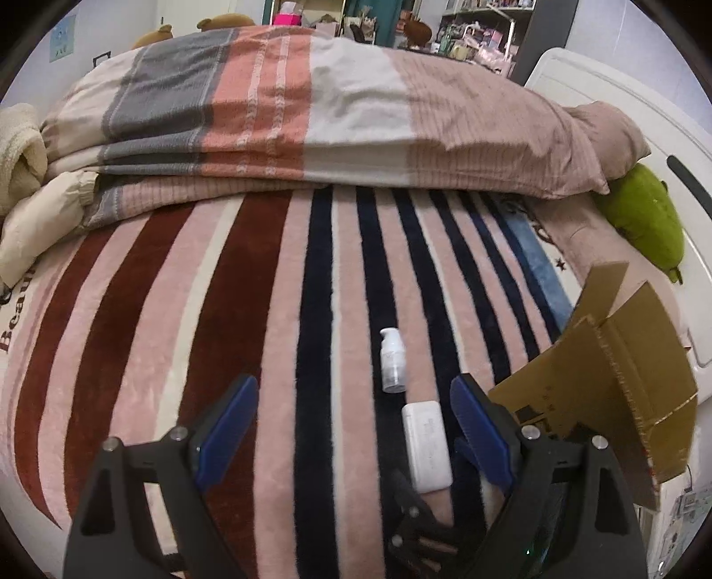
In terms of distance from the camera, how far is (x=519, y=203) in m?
0.520

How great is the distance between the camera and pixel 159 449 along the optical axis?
5.9 cm

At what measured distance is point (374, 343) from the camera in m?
0.270

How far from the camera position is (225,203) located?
14.10 inches

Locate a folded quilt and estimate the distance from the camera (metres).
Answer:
[312, 116], 0.339 metres

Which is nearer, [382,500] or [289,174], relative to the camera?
[382,500]

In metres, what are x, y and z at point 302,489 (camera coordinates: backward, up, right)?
(-0.178, -0.151, -0.042)

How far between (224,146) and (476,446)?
0.423m

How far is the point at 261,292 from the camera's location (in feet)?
0.924

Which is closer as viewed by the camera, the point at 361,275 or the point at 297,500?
the point at 297,500

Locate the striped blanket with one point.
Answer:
(223, 312)

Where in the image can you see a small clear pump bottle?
(392, 360)

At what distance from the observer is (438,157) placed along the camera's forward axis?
37.9 cm

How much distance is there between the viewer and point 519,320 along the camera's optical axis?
32.3 centimetres

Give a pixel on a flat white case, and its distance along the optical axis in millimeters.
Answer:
[426,446], 206 millimeters

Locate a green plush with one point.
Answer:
(645, 218)

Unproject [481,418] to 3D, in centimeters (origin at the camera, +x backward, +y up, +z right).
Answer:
(-8.3, -4.1, 4.5)

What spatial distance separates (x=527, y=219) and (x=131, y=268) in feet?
2.332

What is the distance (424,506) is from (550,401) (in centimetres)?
12.6

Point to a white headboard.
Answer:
[623,103]

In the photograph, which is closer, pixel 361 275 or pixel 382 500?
pixel 382 500

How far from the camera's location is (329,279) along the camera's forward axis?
1.014ft

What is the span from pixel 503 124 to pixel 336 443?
0.537 meters
